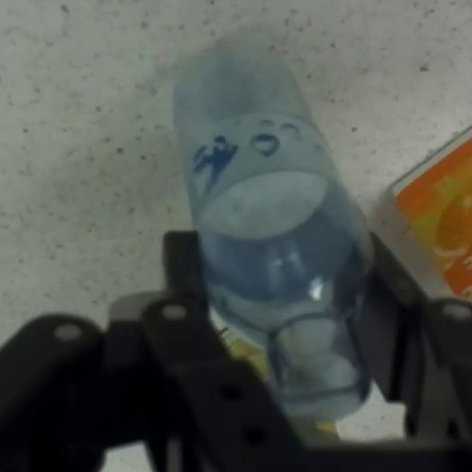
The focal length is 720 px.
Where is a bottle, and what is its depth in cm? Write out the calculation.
Location: (276, 217)
Edge pixels: (201, 245), (361, 213)
Size in pixels = sqrt((361 - 201)**2 + (245 - 213)**2) = 163 px
True size ~ 3.5 cm
Distance = focal length * true size / size in pixels = 720 * 3.5 / 163 = 15.5 cm
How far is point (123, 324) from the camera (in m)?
0.131
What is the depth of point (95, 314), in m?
0.287
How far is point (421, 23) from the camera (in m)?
0.225
